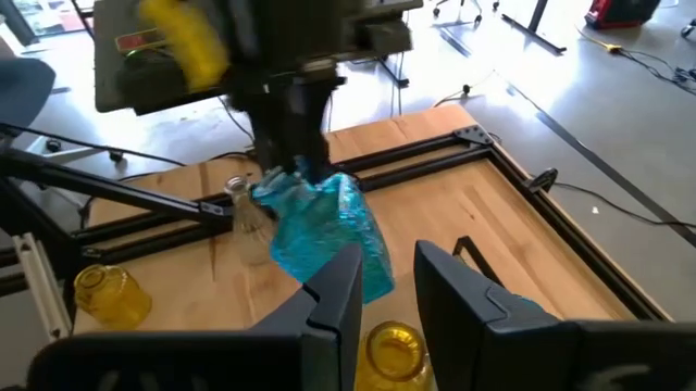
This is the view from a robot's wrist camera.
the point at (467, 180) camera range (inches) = 25.9
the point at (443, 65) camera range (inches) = 103.6
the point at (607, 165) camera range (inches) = 75.3
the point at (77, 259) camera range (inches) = 19.6
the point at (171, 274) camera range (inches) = 20.7
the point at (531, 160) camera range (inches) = 76.5
